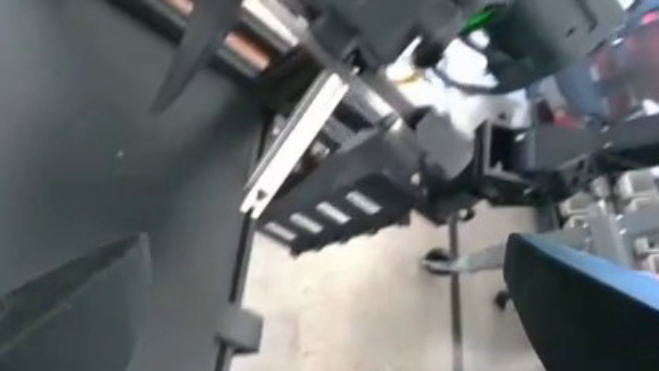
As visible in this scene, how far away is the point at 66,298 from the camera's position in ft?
0.236

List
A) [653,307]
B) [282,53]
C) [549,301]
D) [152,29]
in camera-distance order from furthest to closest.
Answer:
[282,53], [152,29], [549,301], [653,307]

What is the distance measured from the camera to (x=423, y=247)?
2.238 meters

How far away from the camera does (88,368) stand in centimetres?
8.0

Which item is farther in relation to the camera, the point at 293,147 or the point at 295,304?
the point at 295,304

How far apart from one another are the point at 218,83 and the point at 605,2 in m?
0.286

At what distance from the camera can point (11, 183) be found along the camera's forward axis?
0.905 feet

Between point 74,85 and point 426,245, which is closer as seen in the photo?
point 74,85

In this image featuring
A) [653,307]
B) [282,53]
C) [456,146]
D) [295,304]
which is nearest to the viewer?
[653,307]

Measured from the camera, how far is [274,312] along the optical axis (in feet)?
4.944

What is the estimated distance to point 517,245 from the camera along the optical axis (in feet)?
0.350

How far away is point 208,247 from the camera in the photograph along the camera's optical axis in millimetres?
368

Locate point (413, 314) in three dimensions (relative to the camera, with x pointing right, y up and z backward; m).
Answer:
(0.313, -0.488, -2.026)

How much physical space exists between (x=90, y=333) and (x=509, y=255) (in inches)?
3.19

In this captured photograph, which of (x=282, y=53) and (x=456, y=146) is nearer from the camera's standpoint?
(x=456, y=146)

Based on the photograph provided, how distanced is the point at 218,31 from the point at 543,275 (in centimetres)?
19.8

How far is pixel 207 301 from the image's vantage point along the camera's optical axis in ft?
1.157

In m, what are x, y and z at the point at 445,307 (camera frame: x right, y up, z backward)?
(0.471, -0.503, -2.207)

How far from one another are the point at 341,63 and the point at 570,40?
0.388 ft

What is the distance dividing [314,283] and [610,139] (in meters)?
1.243

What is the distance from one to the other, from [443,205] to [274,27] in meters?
0.278

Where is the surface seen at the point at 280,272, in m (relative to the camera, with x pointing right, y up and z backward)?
(-0.151, -0.263, -1.578)

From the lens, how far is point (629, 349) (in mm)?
79
